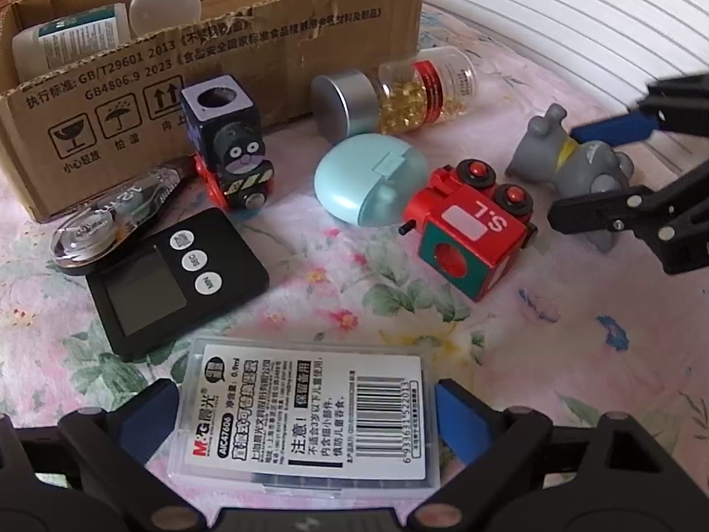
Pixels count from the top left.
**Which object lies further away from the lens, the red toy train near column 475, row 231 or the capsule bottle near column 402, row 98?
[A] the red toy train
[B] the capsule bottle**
B

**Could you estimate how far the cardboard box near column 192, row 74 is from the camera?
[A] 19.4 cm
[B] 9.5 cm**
A

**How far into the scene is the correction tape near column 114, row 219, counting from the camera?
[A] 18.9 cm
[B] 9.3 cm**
A

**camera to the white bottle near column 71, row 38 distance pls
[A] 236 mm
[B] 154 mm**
A

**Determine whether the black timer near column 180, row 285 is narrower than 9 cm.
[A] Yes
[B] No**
A

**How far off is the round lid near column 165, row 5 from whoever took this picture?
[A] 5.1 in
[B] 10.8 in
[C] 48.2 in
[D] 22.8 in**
B

